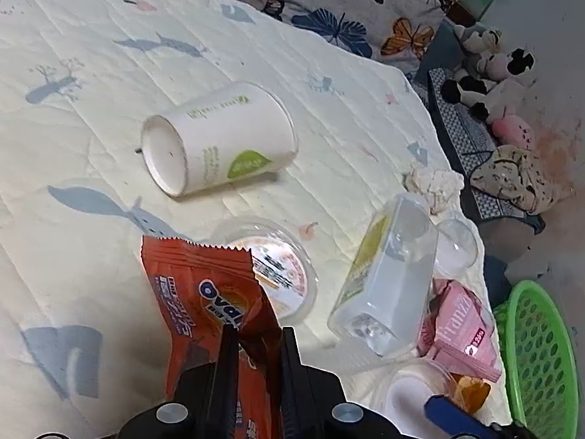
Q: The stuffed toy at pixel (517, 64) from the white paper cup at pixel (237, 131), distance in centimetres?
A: Best guess: 133.1 cm.
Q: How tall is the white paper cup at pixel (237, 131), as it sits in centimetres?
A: It's 6.1 cm tall.
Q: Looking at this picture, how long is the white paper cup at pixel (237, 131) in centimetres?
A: I'd put the white paper cup at pixel (237, 131) at 10.2 cm.
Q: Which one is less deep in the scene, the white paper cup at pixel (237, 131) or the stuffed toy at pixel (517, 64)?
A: Looks like the white paper cup.
